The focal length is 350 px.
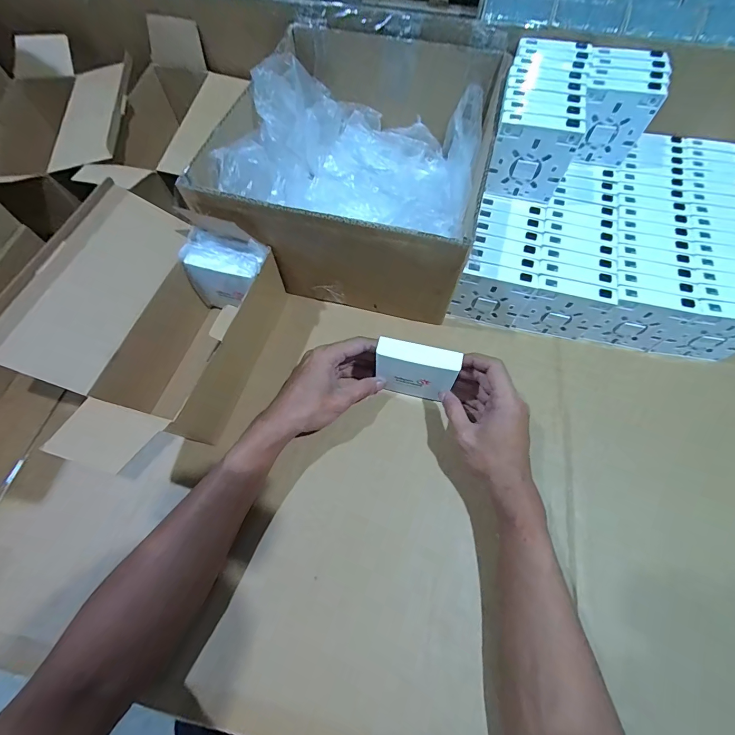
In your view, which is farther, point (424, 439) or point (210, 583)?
point (424, 439)

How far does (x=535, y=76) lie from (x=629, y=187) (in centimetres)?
18.5

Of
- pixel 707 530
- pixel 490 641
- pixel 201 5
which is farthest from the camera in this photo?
pixel 201 5

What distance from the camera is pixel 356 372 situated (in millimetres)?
430

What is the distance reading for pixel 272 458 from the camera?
1.130ft

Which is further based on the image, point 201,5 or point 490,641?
point 201,5

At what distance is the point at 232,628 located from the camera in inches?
12.80

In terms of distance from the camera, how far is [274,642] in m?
0.32

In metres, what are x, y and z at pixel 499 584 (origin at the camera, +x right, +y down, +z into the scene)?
(0.125, 0.206, 0.333)

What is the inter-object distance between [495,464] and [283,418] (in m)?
0.20

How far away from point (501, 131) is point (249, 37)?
39.0cm

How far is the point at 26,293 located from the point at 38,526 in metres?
0.24

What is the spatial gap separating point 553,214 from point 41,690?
638mm

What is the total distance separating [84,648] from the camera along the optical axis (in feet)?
0.84

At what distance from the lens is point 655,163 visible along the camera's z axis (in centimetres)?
47.0

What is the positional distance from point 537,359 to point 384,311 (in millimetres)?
208

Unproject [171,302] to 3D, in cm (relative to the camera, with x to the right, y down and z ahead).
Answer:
(-21.9, -7.2, 39.4)

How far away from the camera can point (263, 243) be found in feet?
1.29

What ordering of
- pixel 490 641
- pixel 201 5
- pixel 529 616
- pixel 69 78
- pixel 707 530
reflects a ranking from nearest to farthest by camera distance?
pixel 529 616, pixel 490 641, pixel 707 530, pixel 201 5, pixel 69 78

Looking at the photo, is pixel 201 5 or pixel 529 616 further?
pixel 201 5

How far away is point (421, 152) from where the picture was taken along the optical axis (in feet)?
1.83

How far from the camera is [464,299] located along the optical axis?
1.438ft

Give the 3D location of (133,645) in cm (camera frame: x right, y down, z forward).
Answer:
(-17.7, 21.0, 26.6)
